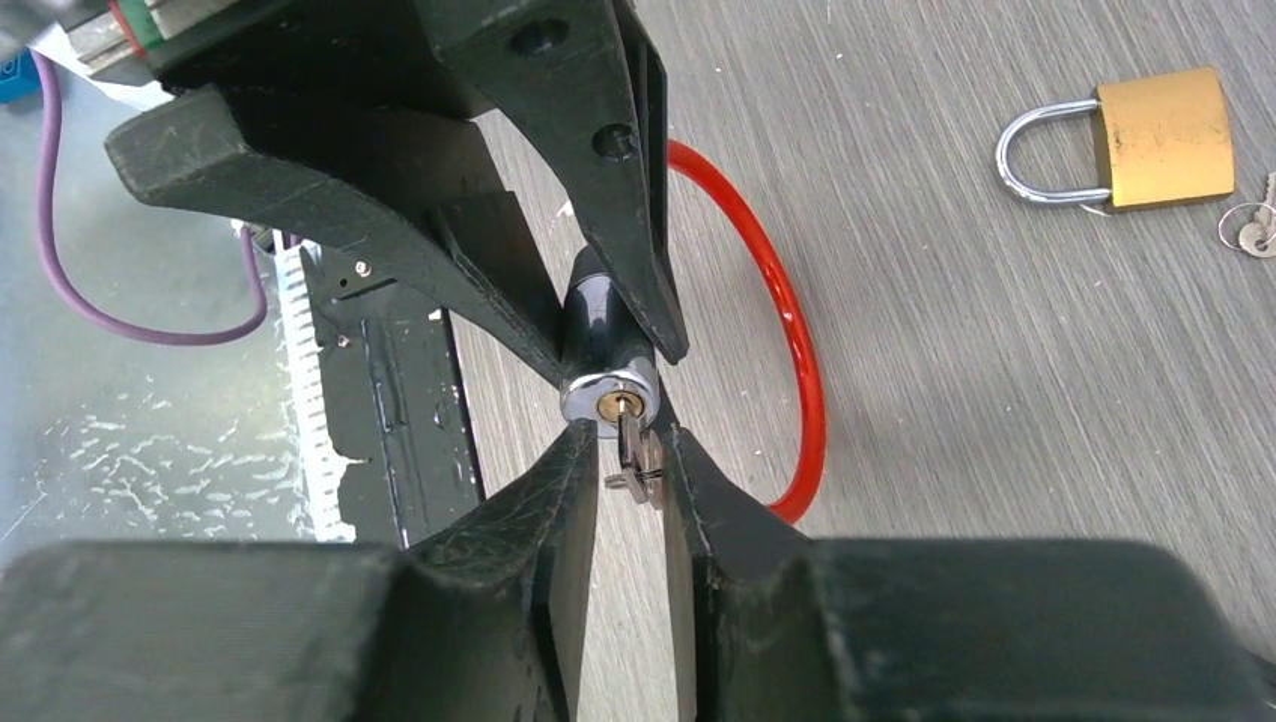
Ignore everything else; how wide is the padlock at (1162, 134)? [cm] roughly 6.6 cm
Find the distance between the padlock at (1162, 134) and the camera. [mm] roughly 317 mm
